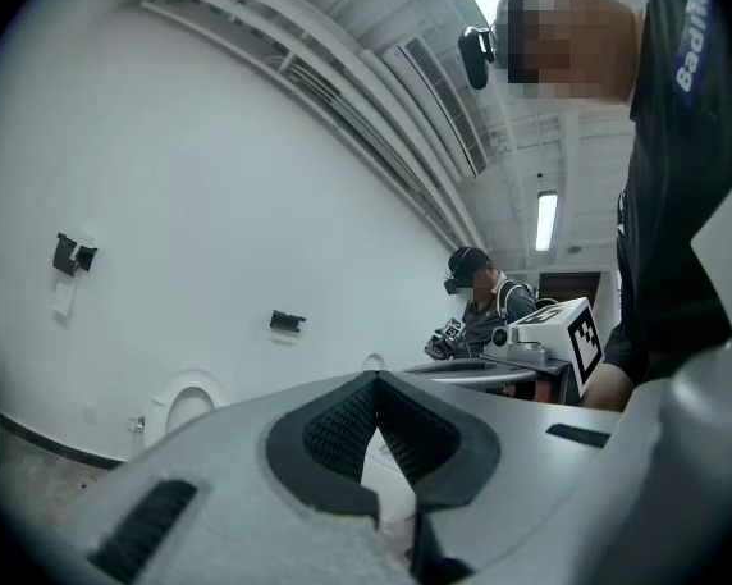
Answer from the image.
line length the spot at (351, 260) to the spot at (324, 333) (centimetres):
56.3
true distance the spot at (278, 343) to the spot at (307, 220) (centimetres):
77.6
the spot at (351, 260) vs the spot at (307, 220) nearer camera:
spot at (307, 220)
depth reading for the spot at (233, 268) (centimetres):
88.1
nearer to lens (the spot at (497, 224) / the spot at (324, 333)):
spot at (324, 333)
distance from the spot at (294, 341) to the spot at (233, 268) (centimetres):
54.7
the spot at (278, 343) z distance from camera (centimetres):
106.3
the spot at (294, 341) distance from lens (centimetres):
113.5
